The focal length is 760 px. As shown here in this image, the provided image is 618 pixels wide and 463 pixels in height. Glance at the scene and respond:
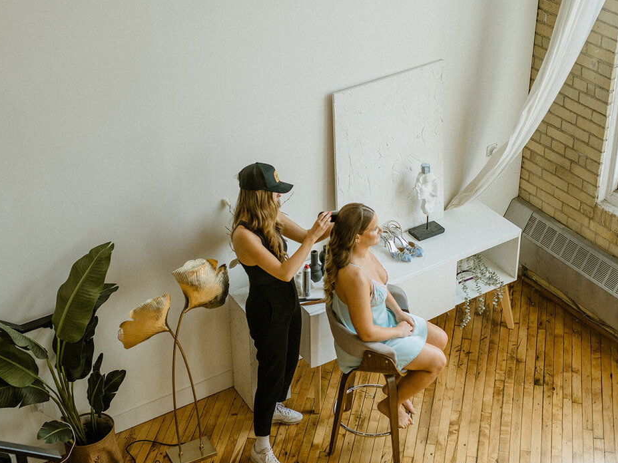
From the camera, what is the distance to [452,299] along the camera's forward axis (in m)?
4.85

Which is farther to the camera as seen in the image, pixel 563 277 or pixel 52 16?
pixel 563 277

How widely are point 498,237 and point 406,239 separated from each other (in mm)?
582

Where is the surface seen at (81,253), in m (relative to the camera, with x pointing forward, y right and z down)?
(3.78, -1.15, 0.11)

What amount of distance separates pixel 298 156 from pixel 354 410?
5.11ft

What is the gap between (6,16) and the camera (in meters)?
3.16

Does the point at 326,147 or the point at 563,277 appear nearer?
the point at 326,147

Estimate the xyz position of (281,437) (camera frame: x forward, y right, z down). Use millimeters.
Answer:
(4343, -160, 1186)

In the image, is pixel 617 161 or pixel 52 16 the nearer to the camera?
pixel 52 16

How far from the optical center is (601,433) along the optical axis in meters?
4.36

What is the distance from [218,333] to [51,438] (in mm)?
1172

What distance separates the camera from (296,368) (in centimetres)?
481

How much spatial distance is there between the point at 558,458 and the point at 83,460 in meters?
2.57

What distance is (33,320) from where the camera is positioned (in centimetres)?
380

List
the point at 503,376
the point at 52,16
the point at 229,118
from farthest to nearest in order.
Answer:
the point at 503,376 → the point at 229,118 → the point at 52,16

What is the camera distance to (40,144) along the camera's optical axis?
136 inches

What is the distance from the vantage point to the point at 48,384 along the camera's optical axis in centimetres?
393

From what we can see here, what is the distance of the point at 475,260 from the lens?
5208 mm

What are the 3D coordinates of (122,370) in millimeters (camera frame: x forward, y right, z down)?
(4007, -999, 743)

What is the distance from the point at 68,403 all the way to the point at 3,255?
0.82m

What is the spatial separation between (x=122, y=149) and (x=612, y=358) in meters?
3.33

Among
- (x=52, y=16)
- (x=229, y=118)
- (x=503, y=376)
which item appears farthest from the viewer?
(x=503, y=376)

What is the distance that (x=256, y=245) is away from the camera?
3.61 m
